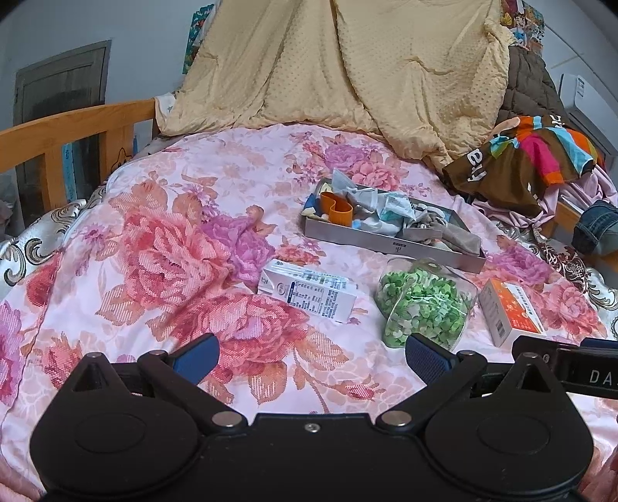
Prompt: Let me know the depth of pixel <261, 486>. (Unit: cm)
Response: 4.0

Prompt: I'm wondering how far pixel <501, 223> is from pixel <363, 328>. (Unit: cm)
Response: 59.0

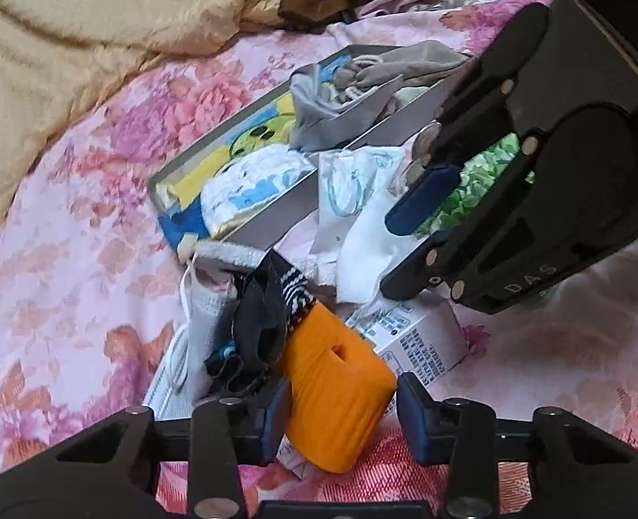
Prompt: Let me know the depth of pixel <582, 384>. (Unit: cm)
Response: 16.1

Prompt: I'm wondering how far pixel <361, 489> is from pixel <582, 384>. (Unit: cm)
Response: 10.9

